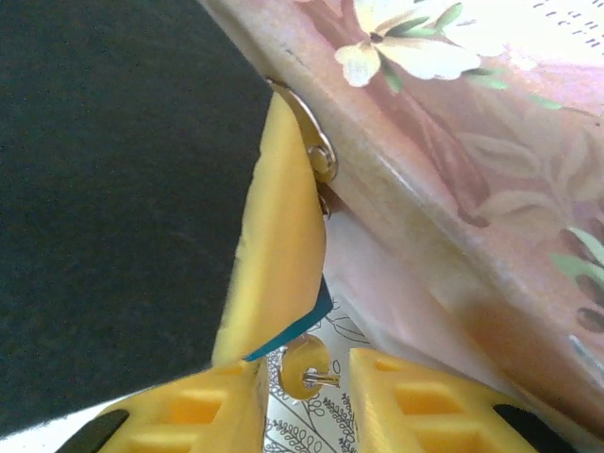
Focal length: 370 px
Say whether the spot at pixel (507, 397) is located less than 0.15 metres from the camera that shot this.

Yes.

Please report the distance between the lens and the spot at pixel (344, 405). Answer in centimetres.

12.7 centimetres.

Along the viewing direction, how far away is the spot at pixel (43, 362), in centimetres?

2.9 centimetres.

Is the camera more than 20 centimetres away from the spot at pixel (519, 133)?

No.

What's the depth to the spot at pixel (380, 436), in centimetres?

6.2 centimetres.

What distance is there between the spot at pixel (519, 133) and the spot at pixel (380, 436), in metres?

0.061 metres.

